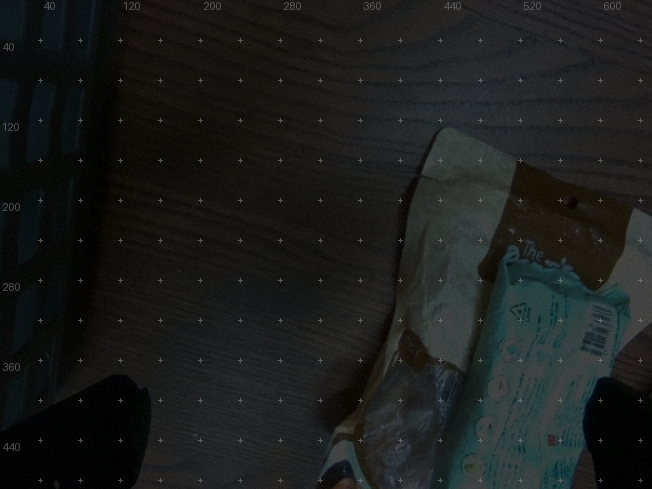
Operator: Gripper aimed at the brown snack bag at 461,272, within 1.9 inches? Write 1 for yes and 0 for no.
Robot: 0
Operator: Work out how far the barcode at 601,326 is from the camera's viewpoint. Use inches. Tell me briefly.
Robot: Close to 8.4 inches.
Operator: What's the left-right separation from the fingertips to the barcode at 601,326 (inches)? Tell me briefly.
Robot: 4.8 inches right to line up with the barcode at 601,326.
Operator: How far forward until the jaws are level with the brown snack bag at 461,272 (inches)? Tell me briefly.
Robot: Approximately 4.5 inches.
